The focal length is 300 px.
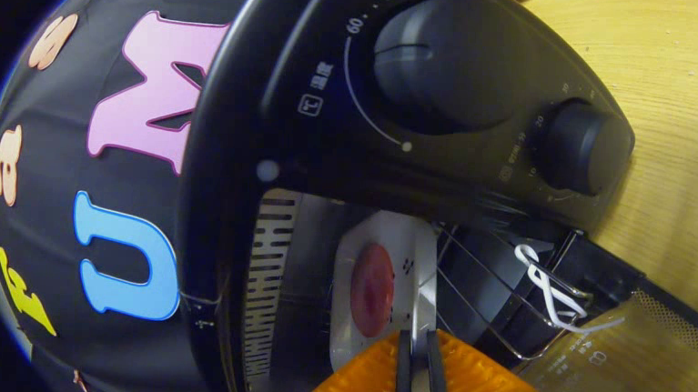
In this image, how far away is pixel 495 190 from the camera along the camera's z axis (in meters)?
0.09

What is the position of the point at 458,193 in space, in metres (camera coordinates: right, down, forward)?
(0.032, -0.001, 0.083)

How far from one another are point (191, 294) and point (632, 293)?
16.8cm

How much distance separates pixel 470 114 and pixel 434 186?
27 millimetres

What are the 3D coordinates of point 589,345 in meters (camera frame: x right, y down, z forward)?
(0.138, 0.104, 0.113)

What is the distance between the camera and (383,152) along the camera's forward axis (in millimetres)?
70

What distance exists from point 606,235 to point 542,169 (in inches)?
4.27

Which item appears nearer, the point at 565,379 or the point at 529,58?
the point at 529,58

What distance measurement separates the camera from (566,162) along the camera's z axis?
0.246ft

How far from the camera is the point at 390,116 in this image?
0.216ft

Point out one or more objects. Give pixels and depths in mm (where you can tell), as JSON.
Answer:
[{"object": "white plate", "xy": [355, 326]}, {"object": "black toaster oven", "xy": [300, 99], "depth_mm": 60}, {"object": "white cord", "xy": [551, 292]}, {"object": "wire rack", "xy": [478, 299]}]

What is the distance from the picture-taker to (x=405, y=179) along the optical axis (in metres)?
0.08

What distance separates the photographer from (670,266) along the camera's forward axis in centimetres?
8.3

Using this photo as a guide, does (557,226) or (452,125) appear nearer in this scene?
(452,125)

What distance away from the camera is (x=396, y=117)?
66mm

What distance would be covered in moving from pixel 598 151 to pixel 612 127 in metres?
0.01

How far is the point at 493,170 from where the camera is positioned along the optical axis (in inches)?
3.18

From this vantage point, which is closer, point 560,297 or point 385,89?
point 385,89
